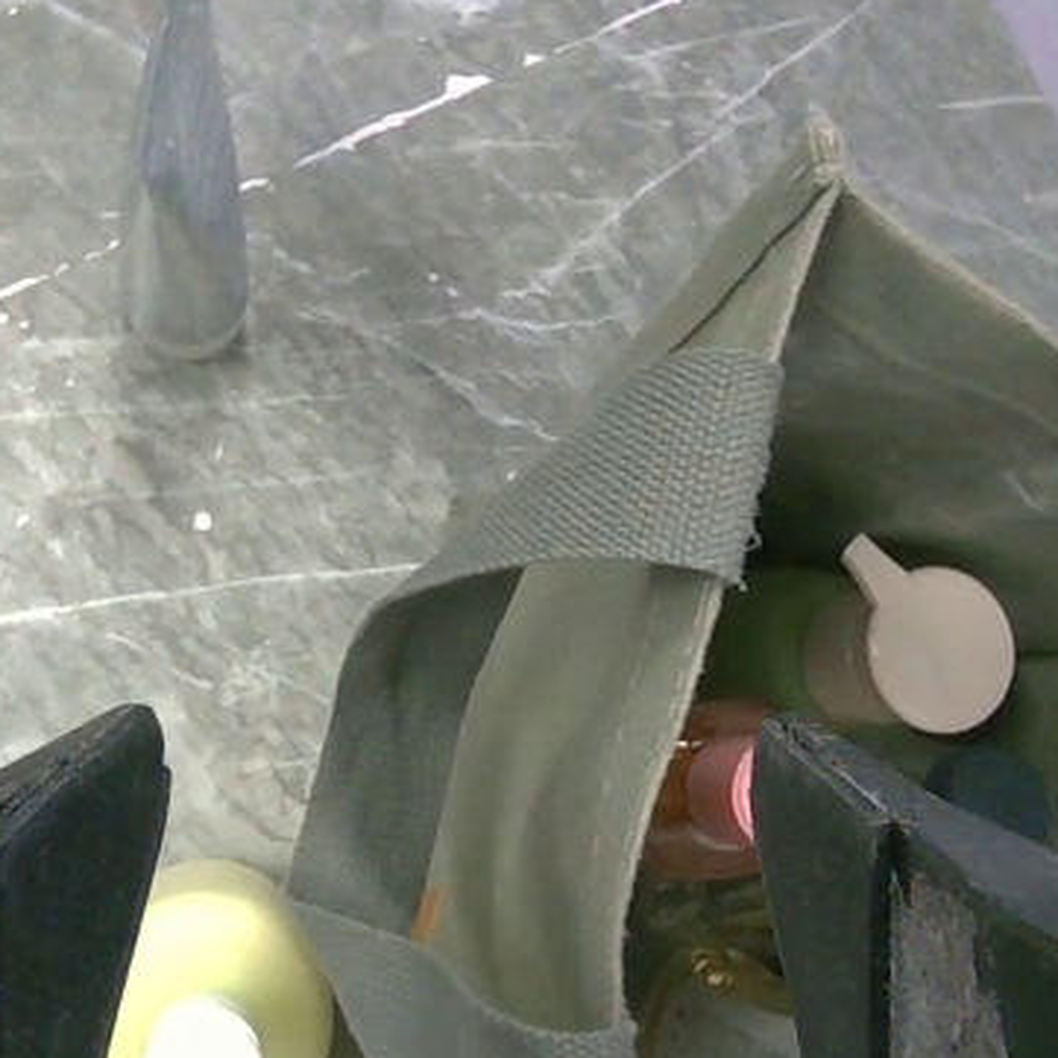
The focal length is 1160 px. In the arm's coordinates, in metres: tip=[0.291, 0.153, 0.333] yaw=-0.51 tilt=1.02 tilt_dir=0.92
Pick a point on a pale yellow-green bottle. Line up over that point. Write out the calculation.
Pale yellow-green bottle: at (224, 1018)
Spot straight below the gripper: (342, 730)
Offset right in the picture ≈ -0.030 m
Offset up in the picture ≈ -0.074 m
Picture right, in the arm's axes = (cos(yaw), sin(yaw)) = (cos(-0.51), sin(-0.51)) = (0.873, -0.488)
Picture up, in the arm's axes = (-sin(yaw), cos(yaw)) = (0.488, 0.873)
Move = offset right × picture right + offset up × picture up = -0.030 × (0.873, -0.488) + (-0.074) × (0.488, 0.873) = (-0.062, -0.050) m
Goal = tip + move = (0.291, 0.153) + (-0.062, -0.050) = (0.229, 0.103) m
Length of the move = √((-0.062)² + (-0.050)²) = 0.080 m
Lined up already (within 0.02 m)? 0.080 ≥ 0.02, so no
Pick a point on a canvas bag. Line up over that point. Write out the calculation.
Canvas bag: at (827, 388)
Spot straight below the gripper: (342, 730)
Offset right in the picture ≈ 0.095 m
Offset up in the picture ≈ 0.075 m
Picture right, in the arm's axes = (cos(yaw), sin(yaw)) = (cos(-0.51), sin(-0.51)) = (0.873, -0.488)
Picture up, in the arm's axes = (-sin(yaw), cos(yaw)) = (0.488, 0.873)
Move = offset right × picture right + offset up × picture up = 0.095 × (0.873, -0.488) + 0.075 × (0.488, 0.873) = (0.120, 0.019) m
Goal = tip + move = (0.291, 0.153) + (0.120, 0.019) = (0.411, 0.172) m
Length of the move = √(0.120² + 0.019²) = 0.121 m
Lined up already (within 0.02 m)? 0.121 ≥ 0.02, so no
